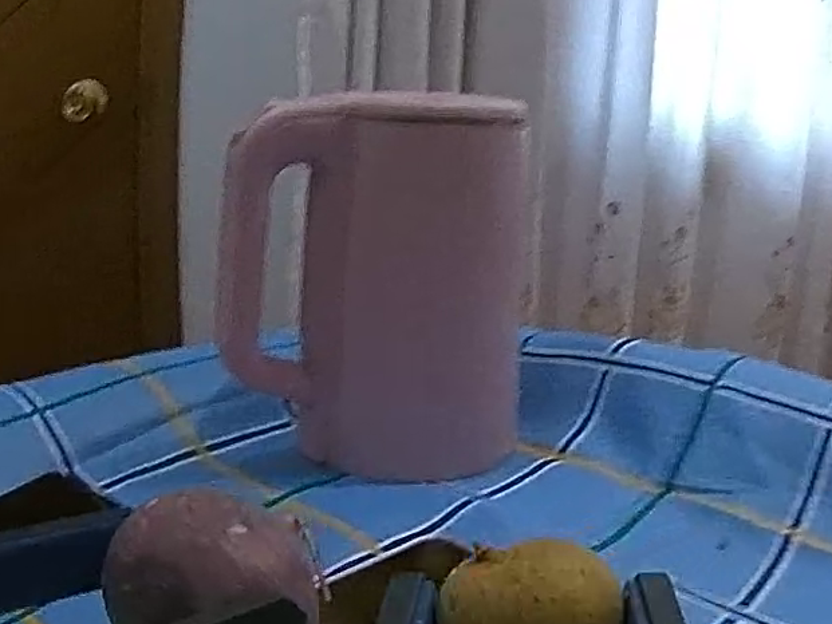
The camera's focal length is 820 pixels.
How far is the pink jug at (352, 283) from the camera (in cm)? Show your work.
True size ≈ 16.7 cm
Edges: (219, 277), (520, 291)
Size in pixels = sqrt((520 - 219)^2 + (291 - 277)^2) = 301 px
Distance = focal length * true size / size in pixels = 820 * 16.7 / 301 = 45.5 cm
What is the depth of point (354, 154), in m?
0.41
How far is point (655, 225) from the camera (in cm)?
119.7
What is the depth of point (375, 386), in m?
0.45
